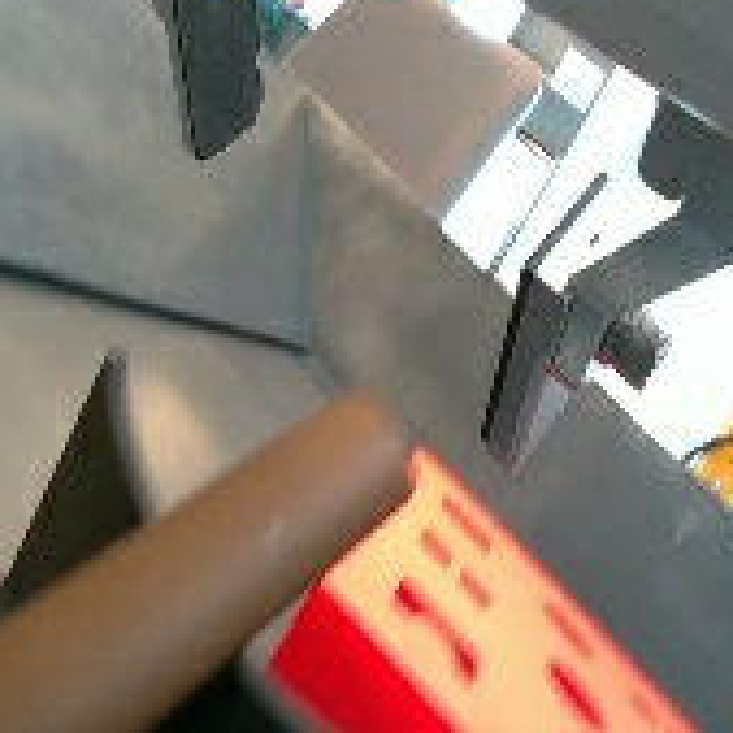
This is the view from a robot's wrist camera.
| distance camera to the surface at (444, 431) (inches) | 23.4 |
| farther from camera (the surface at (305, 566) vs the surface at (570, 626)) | surface at (570, 626) |
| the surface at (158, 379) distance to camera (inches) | 15.5 |
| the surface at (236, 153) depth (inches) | 22.1 |
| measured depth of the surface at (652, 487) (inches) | 21.4 |
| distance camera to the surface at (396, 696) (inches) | 9.6 |
